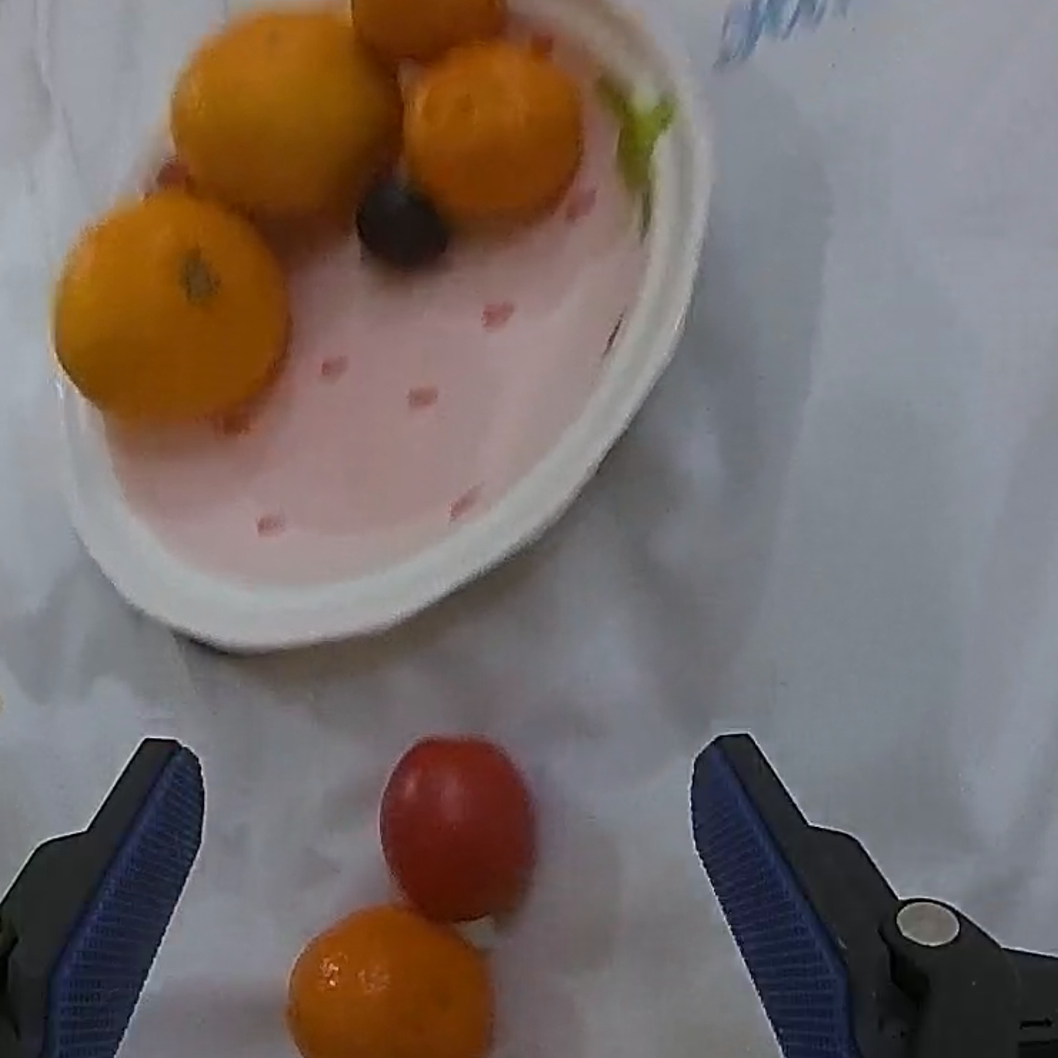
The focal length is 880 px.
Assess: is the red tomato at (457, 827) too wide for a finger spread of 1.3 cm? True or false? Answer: true
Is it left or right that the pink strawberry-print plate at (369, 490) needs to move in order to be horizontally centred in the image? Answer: right
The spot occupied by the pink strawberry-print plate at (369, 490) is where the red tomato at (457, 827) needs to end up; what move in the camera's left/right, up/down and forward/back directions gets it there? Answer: left by 2.1 cm, then up by 6.8 cm, then forward by 4.8 cm
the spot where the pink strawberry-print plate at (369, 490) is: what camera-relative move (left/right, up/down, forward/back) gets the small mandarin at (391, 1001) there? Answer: left by 0.8 cm, then up by 10.2 cm, then forward by 6.0 cm
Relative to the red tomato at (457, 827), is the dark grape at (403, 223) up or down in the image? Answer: up
